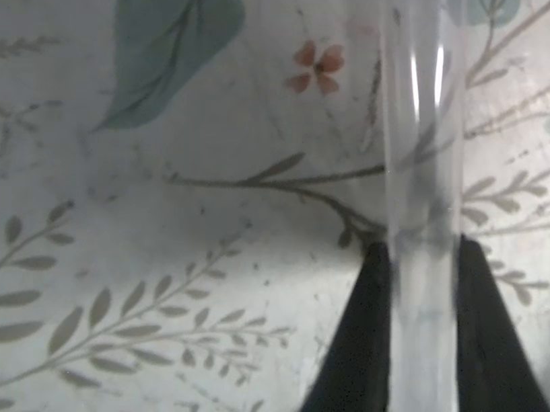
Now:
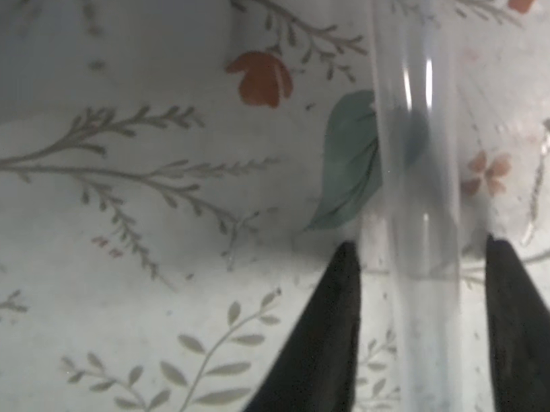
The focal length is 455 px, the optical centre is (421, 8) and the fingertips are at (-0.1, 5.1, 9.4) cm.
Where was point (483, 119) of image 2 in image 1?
[309, 2]
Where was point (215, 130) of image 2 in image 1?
out of view
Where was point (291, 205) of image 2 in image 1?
[78, 98]
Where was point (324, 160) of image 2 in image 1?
[116, 43]
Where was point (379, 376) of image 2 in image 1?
[201, 304]
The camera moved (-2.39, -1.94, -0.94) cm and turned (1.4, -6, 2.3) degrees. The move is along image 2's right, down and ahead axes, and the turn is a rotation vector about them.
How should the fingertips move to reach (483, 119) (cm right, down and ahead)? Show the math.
Match in image 1: (309, 2)
Lens distortion: small
With the camera's turn undone = (309, 2) rotated by (-1.4, 6, -2.3) degrees = (358, 17)
Shift in x = 358 - 483 = -125 px
Pixels from centre = 358 - 421 = -63 px
Depth = (focal length × move right - pixels from centre × move ahead) / shift = (455 × (-2.39) - (-63) × (-0.94)) / (-125) = (-1087.45 - 59.22) / (-125) = -1146.67 / (-125) = 9.2 cm
Right of the camera ≈ 1.3 cm
Down from the camera ≈ 2.1 cm
Offset = (right, down, depth) - fingertips = (1.3, 2.1, 9.2) - (-0.1, 5.1, 9.4) = (1.4, -3.0, -0.2) cm
Is that point where the fingertips would close? no
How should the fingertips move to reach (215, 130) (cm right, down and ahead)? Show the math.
Match in image 1: out of view, so can't triangulate
Depth ≈ 8.9 cm
Right of the camera ≈ -4.1 cm
Down from the camera ≈ 2.2 cm
Offset = (right, down, depth) - fingertips = (-4.1, 2.2, 8.9) - (-0.1, 5.1, 9.4) = (-4.0, -2.9, -0.5) cm
Is that point where the fingertips would close? no
